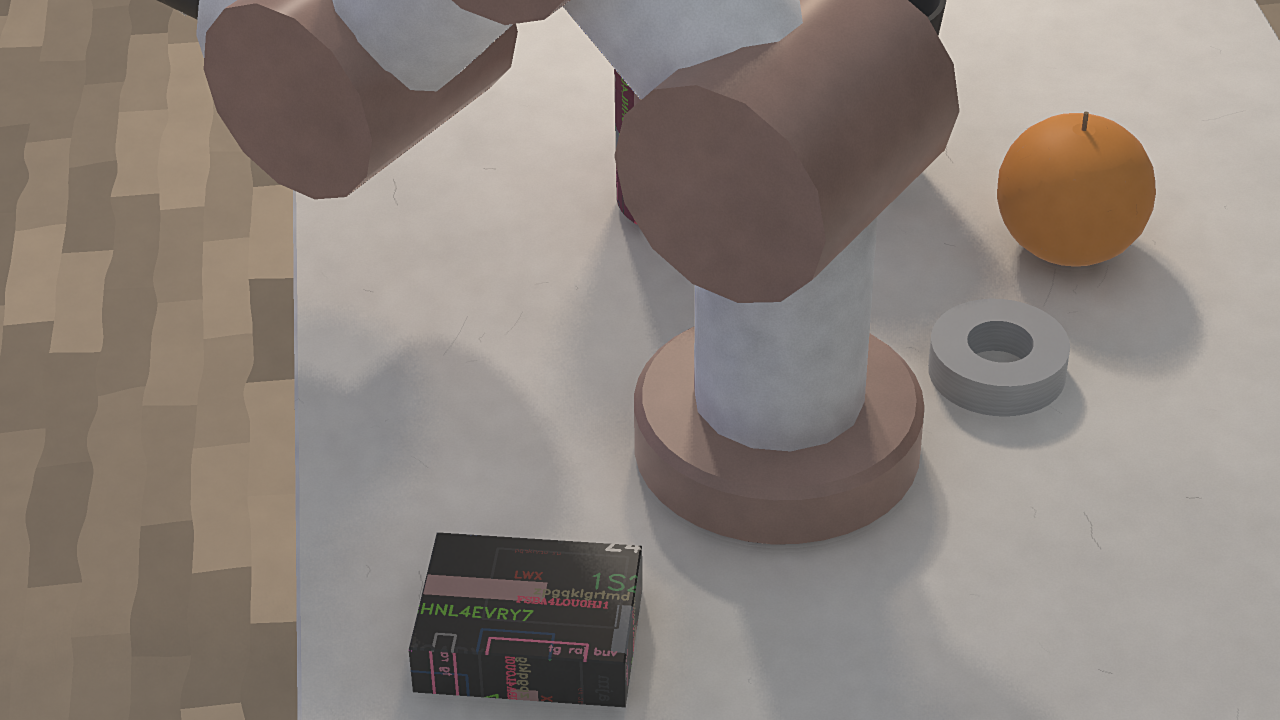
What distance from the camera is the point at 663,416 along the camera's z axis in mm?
1080

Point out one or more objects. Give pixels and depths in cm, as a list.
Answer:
- box (527, 620): 99.2 cm

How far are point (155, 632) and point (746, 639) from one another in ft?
3.37

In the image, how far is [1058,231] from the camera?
1181mm

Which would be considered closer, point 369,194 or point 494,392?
point 494,392

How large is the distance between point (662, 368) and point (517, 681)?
18.8cm

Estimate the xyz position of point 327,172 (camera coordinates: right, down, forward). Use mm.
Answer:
(-146, -88, 1107)

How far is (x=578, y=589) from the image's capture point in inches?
39.59

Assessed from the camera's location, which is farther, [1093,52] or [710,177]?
[1093,52]

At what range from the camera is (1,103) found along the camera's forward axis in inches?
100.24

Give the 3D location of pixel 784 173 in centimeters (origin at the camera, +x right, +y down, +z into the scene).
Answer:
(5.7, -7.4, 93.4)

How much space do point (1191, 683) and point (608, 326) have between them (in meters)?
0.35

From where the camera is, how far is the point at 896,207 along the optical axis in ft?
4.14

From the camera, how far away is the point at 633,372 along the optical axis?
1.16 m

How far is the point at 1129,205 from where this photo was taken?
3.864ft

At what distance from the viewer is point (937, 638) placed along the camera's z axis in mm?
1020

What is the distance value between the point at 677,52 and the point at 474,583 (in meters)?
0.24

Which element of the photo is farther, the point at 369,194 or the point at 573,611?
the point at 369,194
